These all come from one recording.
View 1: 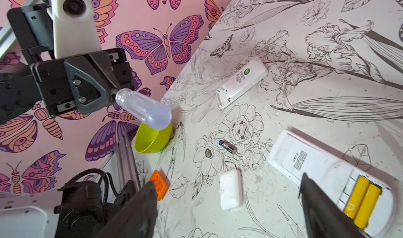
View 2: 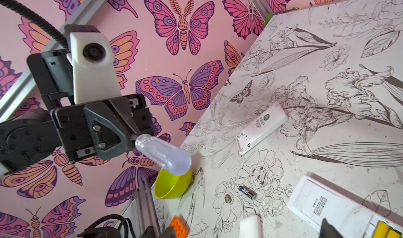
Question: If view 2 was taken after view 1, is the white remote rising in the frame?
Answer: No

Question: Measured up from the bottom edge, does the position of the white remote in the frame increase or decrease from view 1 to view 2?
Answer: Decrease

